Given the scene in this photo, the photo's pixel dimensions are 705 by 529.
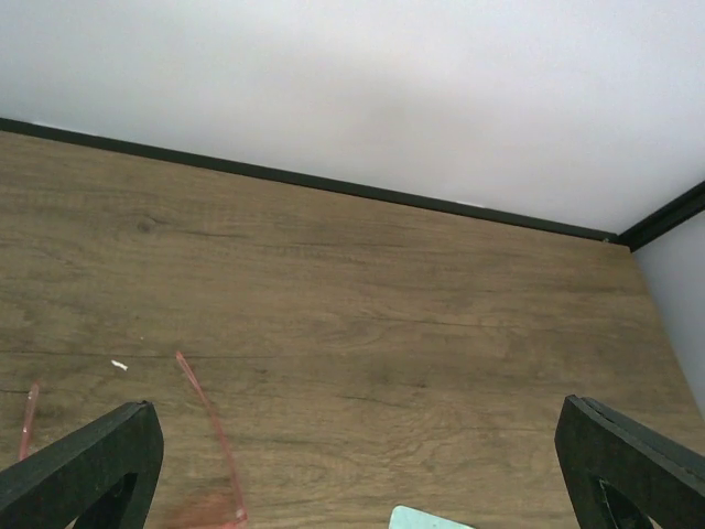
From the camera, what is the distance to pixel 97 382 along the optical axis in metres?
0.36

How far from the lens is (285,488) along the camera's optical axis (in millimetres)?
369

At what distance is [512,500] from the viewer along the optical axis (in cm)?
43.4

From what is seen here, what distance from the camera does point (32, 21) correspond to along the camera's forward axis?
1.231ft

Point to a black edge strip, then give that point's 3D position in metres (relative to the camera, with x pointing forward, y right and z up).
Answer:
[331, 182], at (0.579, -0.035, 0.115)

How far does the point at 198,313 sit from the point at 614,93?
51.6cm

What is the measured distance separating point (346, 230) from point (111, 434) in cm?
46.0

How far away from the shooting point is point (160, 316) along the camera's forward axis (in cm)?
40.2

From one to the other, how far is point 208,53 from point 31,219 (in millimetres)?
231

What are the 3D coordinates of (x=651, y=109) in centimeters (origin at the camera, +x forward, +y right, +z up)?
(51.7, 35.7, 19.2)

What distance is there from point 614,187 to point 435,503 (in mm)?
530

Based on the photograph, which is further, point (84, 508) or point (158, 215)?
point (158, 215)

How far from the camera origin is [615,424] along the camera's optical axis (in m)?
0.08

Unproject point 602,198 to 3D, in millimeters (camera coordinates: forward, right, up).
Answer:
(674, 386, 109)

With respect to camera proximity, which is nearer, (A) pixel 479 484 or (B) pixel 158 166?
(A) pixel 479 484

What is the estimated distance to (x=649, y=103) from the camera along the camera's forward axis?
508 mm

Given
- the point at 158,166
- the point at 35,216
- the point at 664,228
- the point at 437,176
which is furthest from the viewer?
the point at 664,228

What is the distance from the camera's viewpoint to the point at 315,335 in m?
0.45
